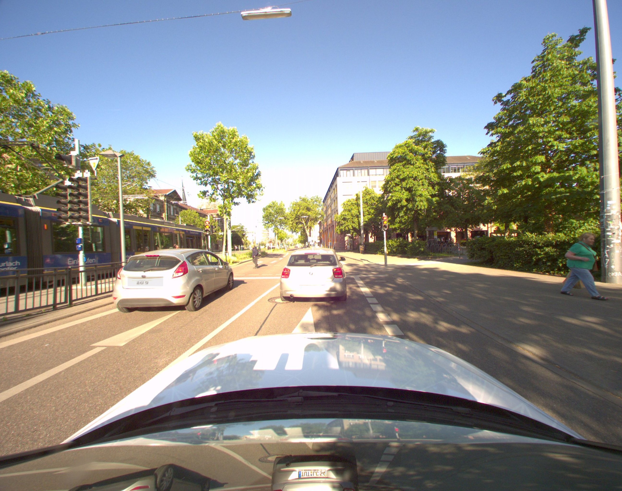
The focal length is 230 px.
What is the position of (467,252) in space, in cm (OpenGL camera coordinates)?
(887, -47, -1361)

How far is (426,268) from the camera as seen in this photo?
12.7 metres

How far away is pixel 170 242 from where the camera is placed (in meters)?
16.7

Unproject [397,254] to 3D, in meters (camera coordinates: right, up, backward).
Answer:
(8.18, -1.07, -23.13)

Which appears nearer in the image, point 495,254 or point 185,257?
point 185,257

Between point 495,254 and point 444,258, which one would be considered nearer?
point 495,254

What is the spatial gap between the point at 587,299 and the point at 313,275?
6403 millimetres

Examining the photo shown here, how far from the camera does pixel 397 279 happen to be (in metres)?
9.69

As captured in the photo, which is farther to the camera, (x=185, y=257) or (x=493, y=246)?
(x=493, y=246)

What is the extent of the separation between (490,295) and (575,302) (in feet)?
4.94

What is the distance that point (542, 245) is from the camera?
31.0ft

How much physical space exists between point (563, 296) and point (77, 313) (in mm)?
11367

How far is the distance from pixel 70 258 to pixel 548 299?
1590 cm

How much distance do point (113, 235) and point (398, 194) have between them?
2002 centimetres

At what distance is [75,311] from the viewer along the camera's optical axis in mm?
5212

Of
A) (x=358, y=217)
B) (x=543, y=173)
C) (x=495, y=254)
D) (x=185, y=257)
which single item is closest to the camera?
(x=185, y=257)

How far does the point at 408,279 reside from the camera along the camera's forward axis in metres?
9.33

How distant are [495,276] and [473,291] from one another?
3337mm

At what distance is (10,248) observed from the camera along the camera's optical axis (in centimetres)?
749

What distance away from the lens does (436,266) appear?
1337 cm

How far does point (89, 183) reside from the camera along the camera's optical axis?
8385 millimetres

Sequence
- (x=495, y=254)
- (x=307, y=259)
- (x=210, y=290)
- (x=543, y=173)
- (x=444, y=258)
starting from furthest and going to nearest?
(x=444, y=258), (x=495, y=254), (x=543, y=173), (x=307, y=259), (x=210, y=290)

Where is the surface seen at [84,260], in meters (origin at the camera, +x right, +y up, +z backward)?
(-8.59, -0.62, -8.67)
